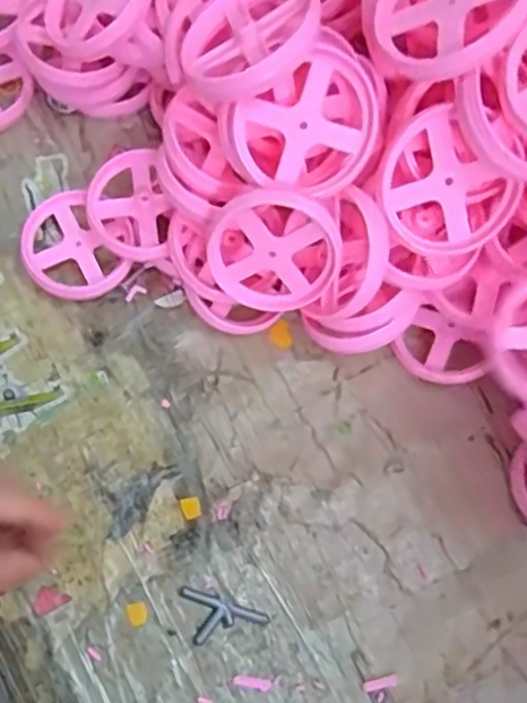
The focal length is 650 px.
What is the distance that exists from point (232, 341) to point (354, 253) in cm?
8.8

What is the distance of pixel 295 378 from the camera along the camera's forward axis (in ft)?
1.250

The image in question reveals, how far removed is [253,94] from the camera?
31.6 cm

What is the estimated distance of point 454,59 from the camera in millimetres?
308

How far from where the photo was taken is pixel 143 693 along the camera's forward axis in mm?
307

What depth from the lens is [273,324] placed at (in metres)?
0.384

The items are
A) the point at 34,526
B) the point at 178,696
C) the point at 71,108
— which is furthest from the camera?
the point at 71,108

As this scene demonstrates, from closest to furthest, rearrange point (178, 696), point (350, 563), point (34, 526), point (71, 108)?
1. point (34, 526)
2. point (178, 696)
3. point (350, 563)
4. point (71, 108)

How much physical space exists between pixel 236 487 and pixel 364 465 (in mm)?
72

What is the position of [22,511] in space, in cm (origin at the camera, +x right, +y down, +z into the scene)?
(-10.4, 6.8, 26.3)

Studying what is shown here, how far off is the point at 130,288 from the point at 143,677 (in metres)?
0.215

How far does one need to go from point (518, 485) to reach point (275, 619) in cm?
15.5

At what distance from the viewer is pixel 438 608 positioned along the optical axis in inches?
13.65

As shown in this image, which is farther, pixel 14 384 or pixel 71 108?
pixel 71 108

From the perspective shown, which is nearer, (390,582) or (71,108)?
(390,582)

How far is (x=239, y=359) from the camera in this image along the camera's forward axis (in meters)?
0.379

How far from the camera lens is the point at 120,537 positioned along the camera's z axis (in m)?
0.334

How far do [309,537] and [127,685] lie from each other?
0.124 metres

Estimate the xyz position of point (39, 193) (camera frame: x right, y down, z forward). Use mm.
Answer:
(-137, -93, 399)

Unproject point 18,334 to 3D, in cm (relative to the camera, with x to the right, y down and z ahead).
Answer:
(-14.1, -0.9, 36.6)

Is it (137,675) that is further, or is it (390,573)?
(390,573)

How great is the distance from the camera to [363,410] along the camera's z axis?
0.381 m

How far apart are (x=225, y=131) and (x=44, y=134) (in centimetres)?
14.6
